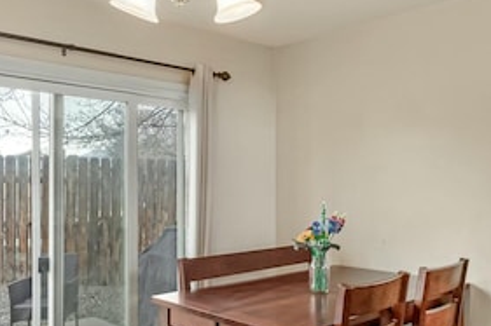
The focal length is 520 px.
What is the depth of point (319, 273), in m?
2.59
